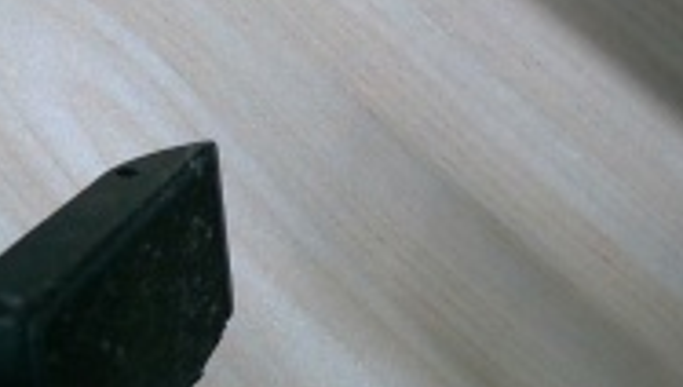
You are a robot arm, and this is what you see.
far object the spot at pixel <49, 337> vs the spot at pixel <370, 264>: the spot at pixel <370, 264>
Euclidean distance the spot at pixel <367, 290> to the spot at pixel <49, 337>: 0.075m
direct distance the spot at pixel <27, 16>–the spot at pixel <283, 12>: 0.049m
the spot at pixel <27, 16> distance from viewpoint: 0.157m
